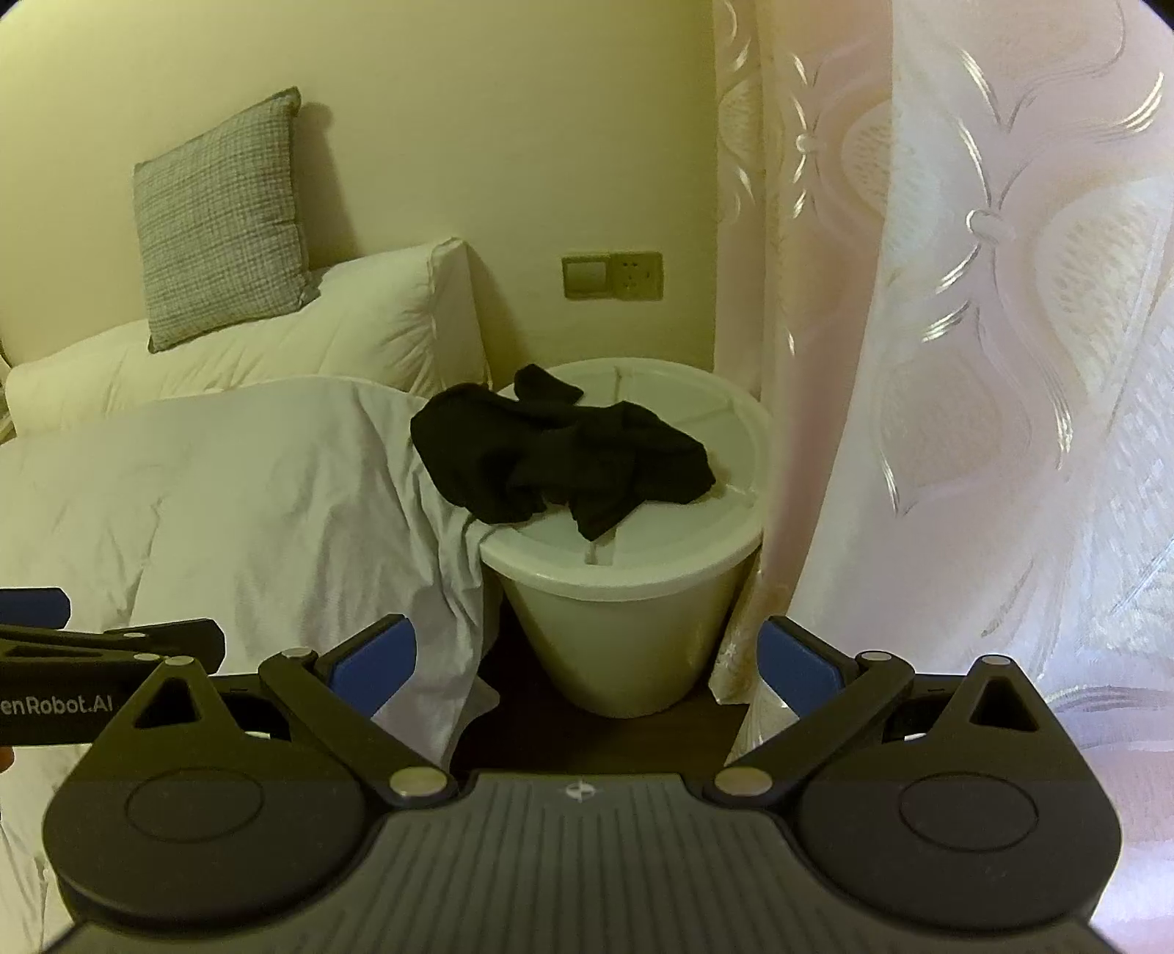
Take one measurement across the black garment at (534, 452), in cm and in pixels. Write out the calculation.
Actual size ≈ 34.4 cm
Edges: (423, 409), (655, 500)
Size in the image = √((655 − 423)² + (500 − 409)²) = 249 px
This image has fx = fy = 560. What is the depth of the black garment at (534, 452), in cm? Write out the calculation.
Distance = focal length × actual size / size in the image = 560 × 34.4 / 249 = 77.4 cm
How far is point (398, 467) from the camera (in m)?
0.758
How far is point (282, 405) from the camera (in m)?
0.773
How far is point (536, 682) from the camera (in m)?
1.134
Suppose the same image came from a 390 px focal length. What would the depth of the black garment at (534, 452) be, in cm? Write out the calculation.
Distance = focal length × actual size / size in the image = 390 × 34.4 / 249 = 53.9 cm
